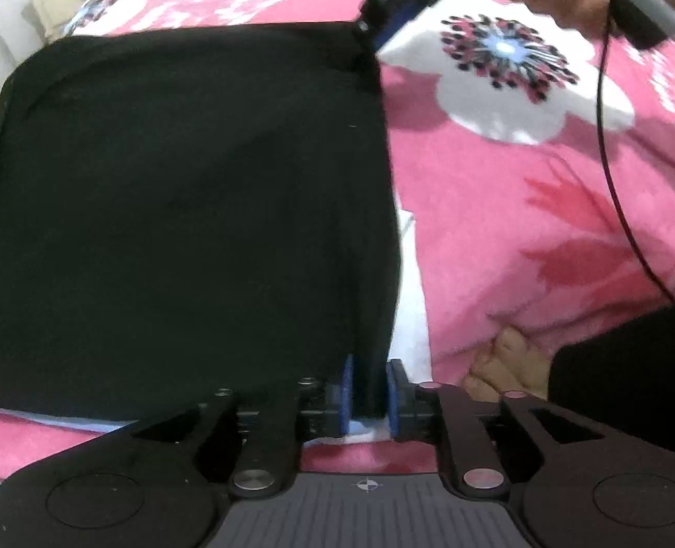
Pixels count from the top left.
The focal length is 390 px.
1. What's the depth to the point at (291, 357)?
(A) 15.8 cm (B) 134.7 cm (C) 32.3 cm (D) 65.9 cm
(A) 15.8 cm
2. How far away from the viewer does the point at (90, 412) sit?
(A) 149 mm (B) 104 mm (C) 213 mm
(A) 149 mm
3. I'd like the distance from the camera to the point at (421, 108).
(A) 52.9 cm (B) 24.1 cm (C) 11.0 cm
(B) 24.1 cm
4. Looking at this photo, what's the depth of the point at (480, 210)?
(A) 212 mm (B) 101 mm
(A) 212 mm
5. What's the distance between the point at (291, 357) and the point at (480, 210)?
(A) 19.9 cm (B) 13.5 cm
(B) 13.5 cm
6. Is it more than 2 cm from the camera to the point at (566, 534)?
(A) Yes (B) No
(A) Yes
